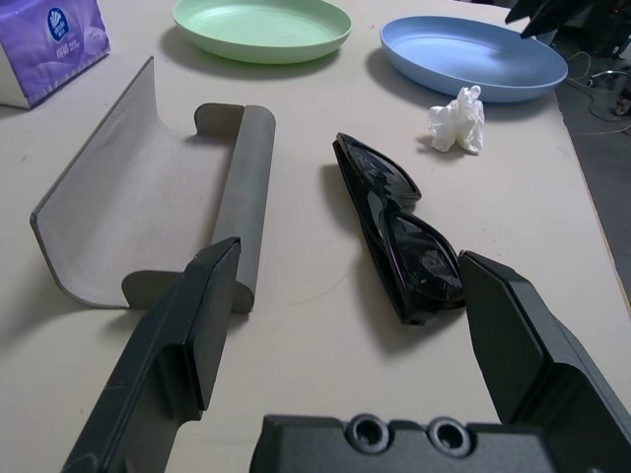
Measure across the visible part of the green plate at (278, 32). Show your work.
Actual span ≈ 17.6 cm
Endpoints: (182, 32), (349, 32)
Span in pixels = 349 - 182 = 167 px
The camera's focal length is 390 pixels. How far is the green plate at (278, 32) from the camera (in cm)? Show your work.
Distance = focal length * actual span / span in pixels = 390 * 17.6 / 167 = 41.1 cm
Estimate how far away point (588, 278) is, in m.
0.228
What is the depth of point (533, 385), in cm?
8.2
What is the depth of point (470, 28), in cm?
47.8
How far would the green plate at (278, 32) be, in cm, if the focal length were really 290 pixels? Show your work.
Distance = focal length * actual span / span in pixels = 290 * 17.6 / 167 = 30.6 cm
